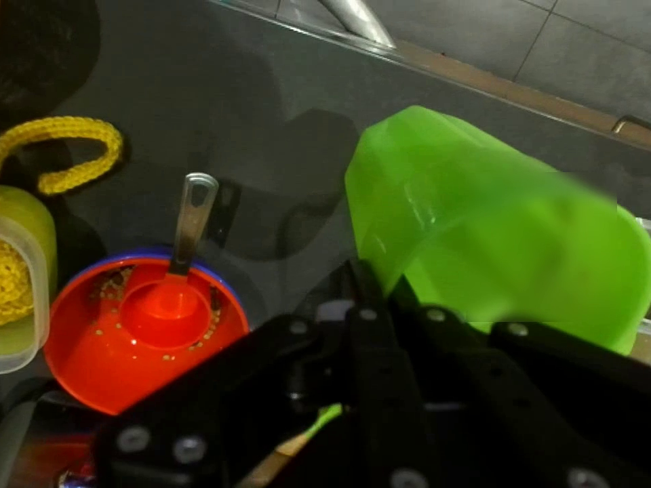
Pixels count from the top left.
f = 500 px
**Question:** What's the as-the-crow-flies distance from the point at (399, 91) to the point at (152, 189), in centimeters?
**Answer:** 17.9 centimetres

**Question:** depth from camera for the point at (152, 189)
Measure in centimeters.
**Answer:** 33.5 centimetres

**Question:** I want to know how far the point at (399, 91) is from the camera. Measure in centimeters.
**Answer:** 33.3 centimetres

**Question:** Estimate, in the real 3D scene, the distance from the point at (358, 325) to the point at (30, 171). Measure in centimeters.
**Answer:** 28.5 centimetres

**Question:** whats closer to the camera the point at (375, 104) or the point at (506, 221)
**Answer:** the point at (506, 221)

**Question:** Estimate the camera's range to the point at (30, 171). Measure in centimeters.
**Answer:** 31.3 centimetres

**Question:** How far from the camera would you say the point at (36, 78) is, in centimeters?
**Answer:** 28.8 centimetres

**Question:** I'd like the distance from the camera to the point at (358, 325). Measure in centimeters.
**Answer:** 12.4 centimetres

